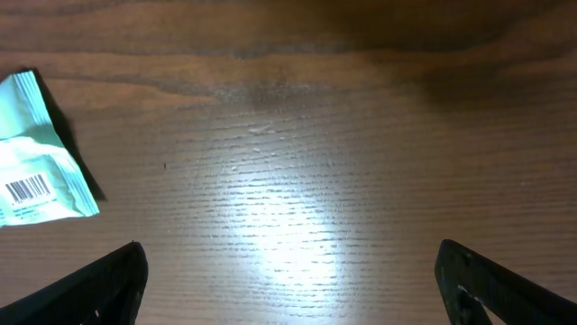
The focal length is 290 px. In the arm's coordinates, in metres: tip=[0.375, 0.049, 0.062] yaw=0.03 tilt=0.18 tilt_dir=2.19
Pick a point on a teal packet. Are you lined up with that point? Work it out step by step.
Teal packet: at (45, 192)
Spot straight below the gripper: (299, 187)
Error right in the image ≈ -0.146 m
Error up in the image ≈ -0.005 m
Image right, in the arm's axes = (cos(yaw), sin(yaw)) = (cos(0.03), sin(0.03)) = (1.000, 0.030)
Image up, in the arm's axes = (-sin(yaw), cos(yaw)) = (-0.030, 1.000)
Move = error right × image right + error up × image up = -0.146 × (1.000, 0.030) + (-0.005) × (-0.030, 1.000) = (-0.146, -0.009) m
Target = tip + move = (0.375, 0.049) + (-0.146, -0.009) = (0.229, 0.040) m
Distance to move = √((-0.146)² + (-0.009)²) = 0.146 m
Lined up (within 0.02 m)? 0.146 ≥ 0.02, so no
